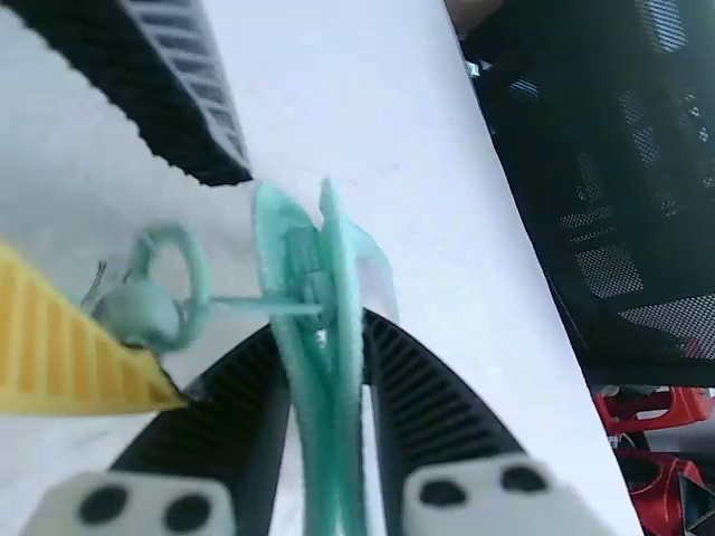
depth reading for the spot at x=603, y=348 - 22.8 in.
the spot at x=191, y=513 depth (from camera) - 2.8 in.
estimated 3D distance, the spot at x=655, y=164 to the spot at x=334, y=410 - 18.4 in.
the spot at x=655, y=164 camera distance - 18.8 in.
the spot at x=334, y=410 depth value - 4.9 in.
